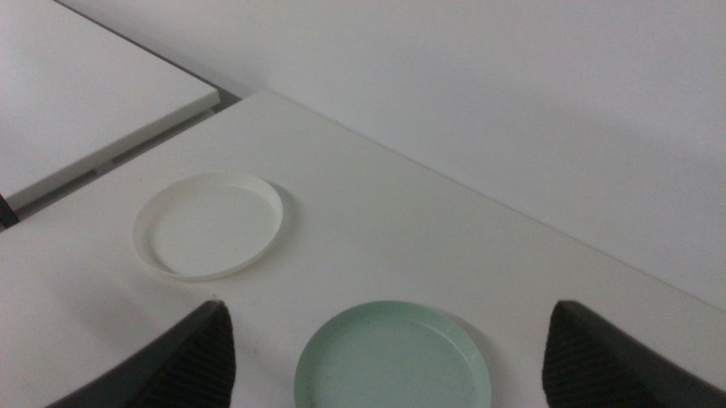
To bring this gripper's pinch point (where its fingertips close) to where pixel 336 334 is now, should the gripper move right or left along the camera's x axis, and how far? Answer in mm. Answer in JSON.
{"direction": "left", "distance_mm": 35}

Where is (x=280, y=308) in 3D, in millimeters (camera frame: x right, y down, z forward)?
(-91, 117, 567)

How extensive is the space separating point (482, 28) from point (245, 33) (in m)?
0.441

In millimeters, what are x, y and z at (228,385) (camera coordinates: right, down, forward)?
(-30, 41, 114)

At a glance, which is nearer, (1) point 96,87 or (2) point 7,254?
(2) point 7,254

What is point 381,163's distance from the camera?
74.2 cm

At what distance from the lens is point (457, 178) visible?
28.00 inches

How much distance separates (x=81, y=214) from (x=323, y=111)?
37.8cm

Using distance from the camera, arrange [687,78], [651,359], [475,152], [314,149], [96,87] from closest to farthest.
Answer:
[651,359]
[687,78]
[475,152]
[314,149]
[96,87]

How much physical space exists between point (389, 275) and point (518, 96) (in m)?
0.250

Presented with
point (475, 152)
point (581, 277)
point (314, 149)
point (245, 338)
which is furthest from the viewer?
point (314, 149)

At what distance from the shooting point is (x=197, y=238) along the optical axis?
2.092 ft

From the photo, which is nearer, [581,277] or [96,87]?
[581,277]

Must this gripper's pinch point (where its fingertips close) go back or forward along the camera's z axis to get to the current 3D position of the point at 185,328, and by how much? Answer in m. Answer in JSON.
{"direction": "back", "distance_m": 0.019}

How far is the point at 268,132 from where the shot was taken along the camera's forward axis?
0.796 m

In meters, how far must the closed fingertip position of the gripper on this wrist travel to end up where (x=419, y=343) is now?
0.430

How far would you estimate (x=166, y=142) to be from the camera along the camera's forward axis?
77.7 cm

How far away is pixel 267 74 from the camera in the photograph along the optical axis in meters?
0.872

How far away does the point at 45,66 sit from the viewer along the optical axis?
3.066 ft

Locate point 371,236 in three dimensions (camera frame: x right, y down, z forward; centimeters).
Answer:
(1.0, 4.2, 64.3)

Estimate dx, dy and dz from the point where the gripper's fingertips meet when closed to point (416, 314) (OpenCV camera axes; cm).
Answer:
(5.1, 8.8, 43.0)

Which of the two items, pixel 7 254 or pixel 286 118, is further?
pixel 286 118

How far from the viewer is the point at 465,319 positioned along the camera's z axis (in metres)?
0.558

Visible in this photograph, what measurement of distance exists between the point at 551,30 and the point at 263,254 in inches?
15.72

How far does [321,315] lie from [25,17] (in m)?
0.984

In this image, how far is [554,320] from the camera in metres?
0.114

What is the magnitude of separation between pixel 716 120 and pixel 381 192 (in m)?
0.381
